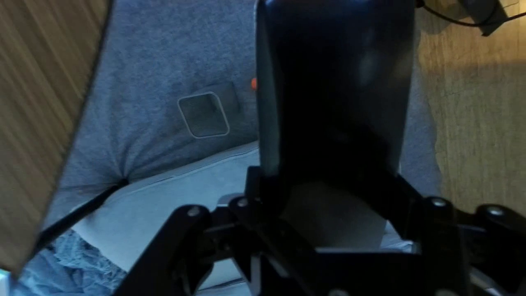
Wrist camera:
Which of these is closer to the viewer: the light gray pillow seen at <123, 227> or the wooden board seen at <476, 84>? the light gray pillow
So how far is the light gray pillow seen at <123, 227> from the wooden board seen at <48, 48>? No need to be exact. 0.64 meters
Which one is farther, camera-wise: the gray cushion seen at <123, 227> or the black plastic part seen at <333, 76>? the gray cushion
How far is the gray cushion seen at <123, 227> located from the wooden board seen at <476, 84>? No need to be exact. 1.31 meters
